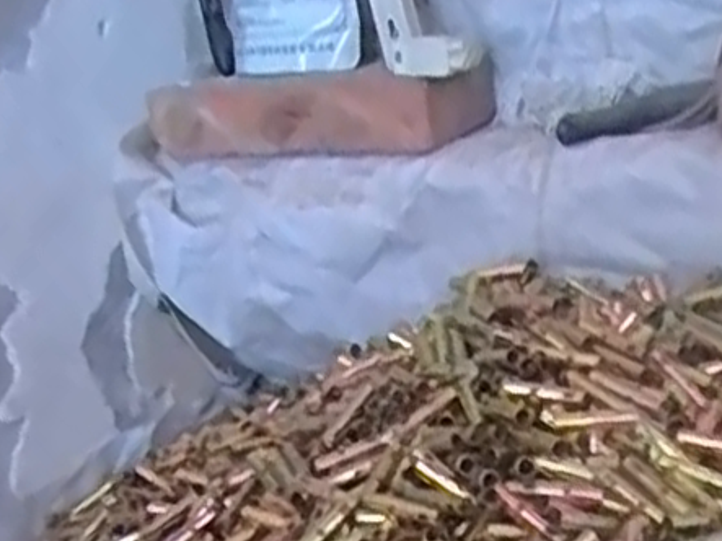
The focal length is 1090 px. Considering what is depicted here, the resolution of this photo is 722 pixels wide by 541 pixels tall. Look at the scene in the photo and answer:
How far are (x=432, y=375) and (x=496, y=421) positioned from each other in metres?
0.072

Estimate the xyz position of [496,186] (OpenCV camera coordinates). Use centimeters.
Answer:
(8.5, -5.3, 68.5)

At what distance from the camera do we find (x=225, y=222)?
83.9 centimetres

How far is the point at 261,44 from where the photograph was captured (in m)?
0.857

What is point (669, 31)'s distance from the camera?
2.388 feet

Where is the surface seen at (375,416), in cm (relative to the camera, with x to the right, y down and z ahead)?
(0.8, 7.8, 58.7)

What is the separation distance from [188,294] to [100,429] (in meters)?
0.121

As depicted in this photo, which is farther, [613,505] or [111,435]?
[111,435]

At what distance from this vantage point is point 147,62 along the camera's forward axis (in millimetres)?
913

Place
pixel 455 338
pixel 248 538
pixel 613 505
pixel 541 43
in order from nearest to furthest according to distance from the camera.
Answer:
pixel 613 505
pixel 248 538
pixel 455 338
pixel 541 43

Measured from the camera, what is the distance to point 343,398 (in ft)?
2.004

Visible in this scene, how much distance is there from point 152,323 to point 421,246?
0.784 ft

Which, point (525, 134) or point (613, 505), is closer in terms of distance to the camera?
point (613, 505)

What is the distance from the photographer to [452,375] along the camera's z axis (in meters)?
0.588

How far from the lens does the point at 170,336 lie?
2.850ft

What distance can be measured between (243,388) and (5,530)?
0.814ft

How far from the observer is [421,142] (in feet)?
2.379

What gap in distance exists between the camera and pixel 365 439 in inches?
22.90

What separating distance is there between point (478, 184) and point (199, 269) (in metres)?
0.267

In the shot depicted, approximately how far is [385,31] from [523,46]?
105 mm

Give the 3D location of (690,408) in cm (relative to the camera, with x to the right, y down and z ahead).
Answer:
(16.2, 6.8, 53.3)

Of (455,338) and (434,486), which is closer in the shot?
(434,486)

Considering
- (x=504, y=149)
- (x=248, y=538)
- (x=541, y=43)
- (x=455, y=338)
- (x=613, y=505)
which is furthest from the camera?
(x=541, y=43)
